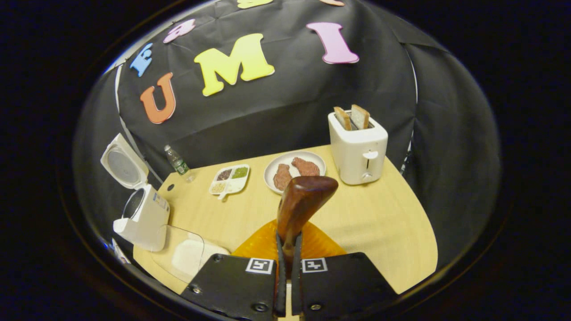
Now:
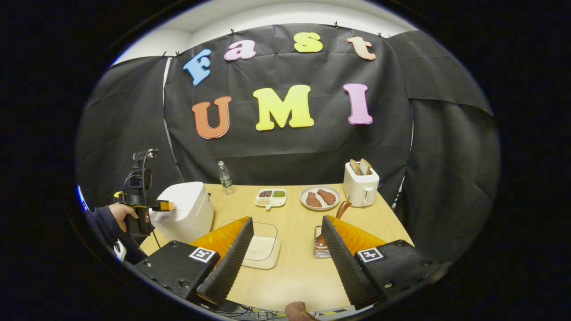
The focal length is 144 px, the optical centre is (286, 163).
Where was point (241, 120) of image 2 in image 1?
[186, 91]
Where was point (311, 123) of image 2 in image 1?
[271, 70]
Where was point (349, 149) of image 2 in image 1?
[333, 97]
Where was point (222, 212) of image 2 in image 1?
[179, 208]
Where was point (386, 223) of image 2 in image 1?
[403, 212]
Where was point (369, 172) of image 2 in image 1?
[368, 124]
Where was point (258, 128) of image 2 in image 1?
[205, 93]
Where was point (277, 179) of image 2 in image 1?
[244, 151]
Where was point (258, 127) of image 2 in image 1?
[205, 93]
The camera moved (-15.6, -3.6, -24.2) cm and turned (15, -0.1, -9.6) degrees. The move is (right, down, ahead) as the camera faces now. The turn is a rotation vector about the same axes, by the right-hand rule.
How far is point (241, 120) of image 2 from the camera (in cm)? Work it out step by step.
Match in image 1: (186, 91)
Lens distortion: too large to triangulate
Depth by eye ≈ 86.1 cm
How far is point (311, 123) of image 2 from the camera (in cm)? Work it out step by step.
Match in image 1: (271, 70)
Lens distortion: too large to triangulate
Depth by eye ≈ 84.3 cm
